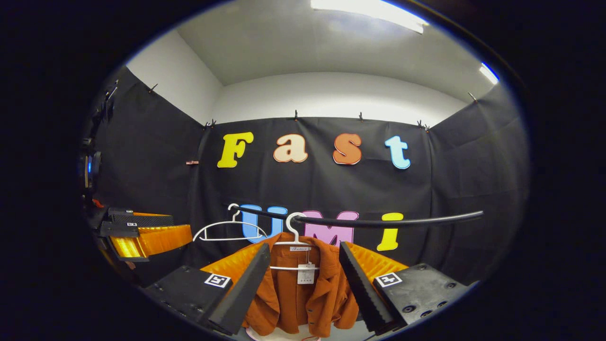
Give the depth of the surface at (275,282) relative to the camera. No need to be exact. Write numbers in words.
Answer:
three hundred twenty-four millimetres
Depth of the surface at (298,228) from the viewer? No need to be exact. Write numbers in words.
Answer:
eight hundred thirty-seven millimetres
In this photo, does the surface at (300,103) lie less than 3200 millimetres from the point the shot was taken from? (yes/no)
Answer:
yes
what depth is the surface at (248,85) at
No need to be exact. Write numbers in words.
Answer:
one thousand seven hundred twenty-eight millimetres
